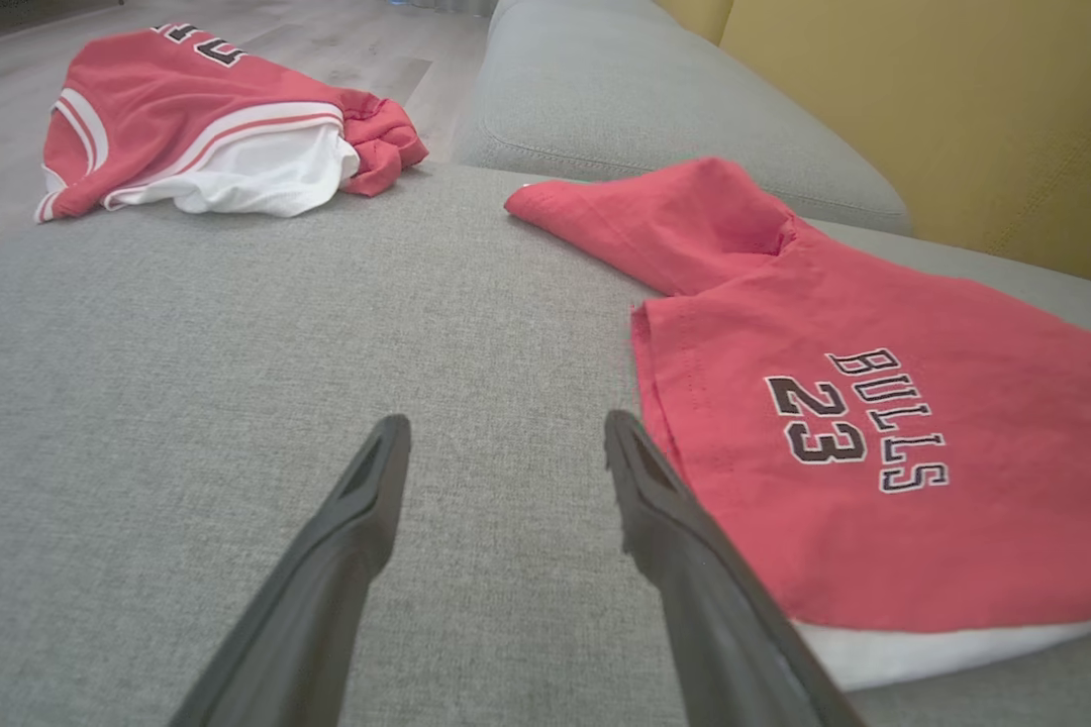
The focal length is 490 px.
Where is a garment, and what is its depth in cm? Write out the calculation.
Location: (193, 124)
Edges: (49, 124), (405, 115)
Apparent span = √((405 - 49)² + (124 - 115)²) = 356 px
Actual span ≈ 22.5 cm
Distance = focal length · actual span / apparent span = 490 · 22.5 / 356 = 31.0 cm
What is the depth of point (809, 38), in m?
0.891
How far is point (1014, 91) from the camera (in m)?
0.504
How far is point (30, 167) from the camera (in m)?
1.005
